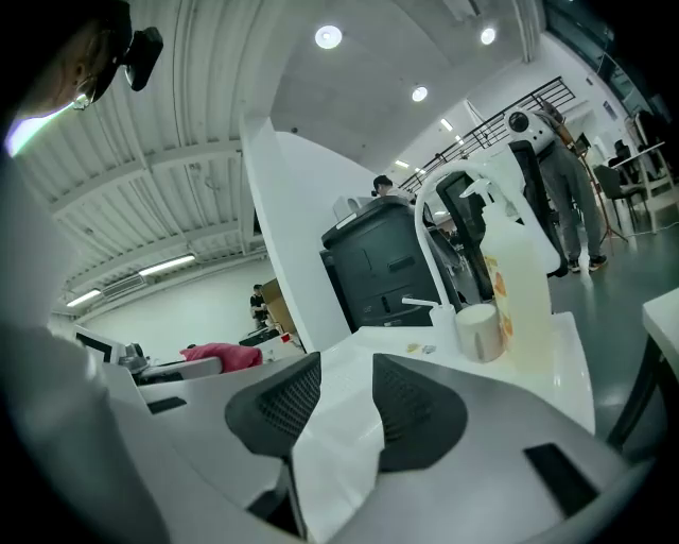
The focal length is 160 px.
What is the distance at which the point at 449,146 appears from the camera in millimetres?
3644

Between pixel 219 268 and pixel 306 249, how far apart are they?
13.000ft

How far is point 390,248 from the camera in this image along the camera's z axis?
75.3 centimetres

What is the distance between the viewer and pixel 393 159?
465.7 cm

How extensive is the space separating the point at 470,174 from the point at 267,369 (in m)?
0.843

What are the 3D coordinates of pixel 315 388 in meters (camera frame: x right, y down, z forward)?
(-0.019, 0.077, 0.095)

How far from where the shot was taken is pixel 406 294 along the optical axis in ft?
2.425

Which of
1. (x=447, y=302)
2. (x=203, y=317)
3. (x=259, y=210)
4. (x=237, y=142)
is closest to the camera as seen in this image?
(x=447, y=302)

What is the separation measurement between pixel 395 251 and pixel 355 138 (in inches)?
216.99

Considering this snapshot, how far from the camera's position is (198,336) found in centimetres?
304.6

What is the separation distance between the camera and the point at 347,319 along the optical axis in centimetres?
99.9

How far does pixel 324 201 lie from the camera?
2329mm

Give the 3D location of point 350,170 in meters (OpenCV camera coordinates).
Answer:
(0.149, -2.134, 2.942)

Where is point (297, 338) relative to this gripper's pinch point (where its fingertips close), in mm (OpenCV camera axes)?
(-325, 406, 992)

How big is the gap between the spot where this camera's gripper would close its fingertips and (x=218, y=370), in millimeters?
174

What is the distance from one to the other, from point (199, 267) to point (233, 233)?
1558 millimetres

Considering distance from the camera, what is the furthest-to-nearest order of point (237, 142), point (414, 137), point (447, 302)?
point (414, 137), point (237, 142), point (447, 302)

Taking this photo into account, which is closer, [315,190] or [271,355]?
[271,355]

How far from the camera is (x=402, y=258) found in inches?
28.76

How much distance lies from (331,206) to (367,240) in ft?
5.975

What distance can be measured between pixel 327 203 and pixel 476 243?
2.140 metres

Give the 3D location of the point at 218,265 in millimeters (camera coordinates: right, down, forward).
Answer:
(-3258, -261, 3561)

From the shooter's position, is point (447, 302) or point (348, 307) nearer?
point (447, 302)

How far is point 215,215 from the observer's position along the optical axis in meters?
2.371

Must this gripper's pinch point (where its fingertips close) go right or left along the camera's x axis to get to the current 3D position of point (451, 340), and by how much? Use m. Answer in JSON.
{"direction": "right", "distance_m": 0.247}

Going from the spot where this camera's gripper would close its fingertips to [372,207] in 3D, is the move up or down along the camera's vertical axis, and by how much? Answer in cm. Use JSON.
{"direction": "up", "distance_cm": 37.2}

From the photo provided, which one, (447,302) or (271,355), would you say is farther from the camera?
(271,355)
